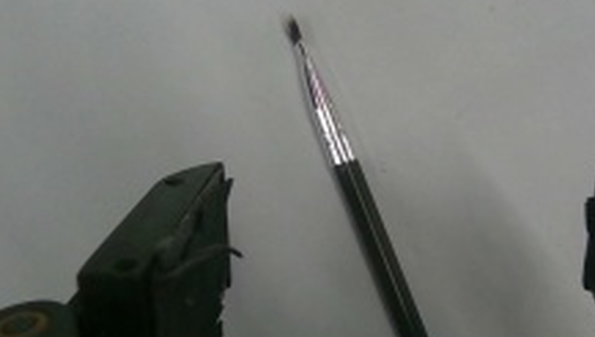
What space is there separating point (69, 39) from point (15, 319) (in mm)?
93

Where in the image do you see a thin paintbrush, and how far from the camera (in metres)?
(377,220), 0.133 metres

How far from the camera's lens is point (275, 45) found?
0.141m

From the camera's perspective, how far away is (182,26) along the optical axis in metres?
0.144

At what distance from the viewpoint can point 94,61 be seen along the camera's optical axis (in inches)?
5.73

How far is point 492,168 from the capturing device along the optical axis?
0.434ft

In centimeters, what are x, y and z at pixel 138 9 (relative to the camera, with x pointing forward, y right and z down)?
(14.6, -3.7, -3.8)

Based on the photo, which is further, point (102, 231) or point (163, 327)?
point (102, 231)

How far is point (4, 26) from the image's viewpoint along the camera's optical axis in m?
0.149

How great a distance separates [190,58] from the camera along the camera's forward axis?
14.3cm

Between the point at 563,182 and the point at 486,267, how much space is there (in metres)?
0.026

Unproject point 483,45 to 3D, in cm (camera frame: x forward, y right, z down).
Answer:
(13.6, 4.4, -2.9)

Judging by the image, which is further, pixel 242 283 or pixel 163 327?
pixel 242 283

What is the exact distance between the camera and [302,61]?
0.460 ft

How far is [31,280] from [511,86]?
0.118 metres

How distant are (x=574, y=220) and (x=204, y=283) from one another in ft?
0.286

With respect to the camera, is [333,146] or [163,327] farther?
[333,146]

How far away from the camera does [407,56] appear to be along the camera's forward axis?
0.138 metres
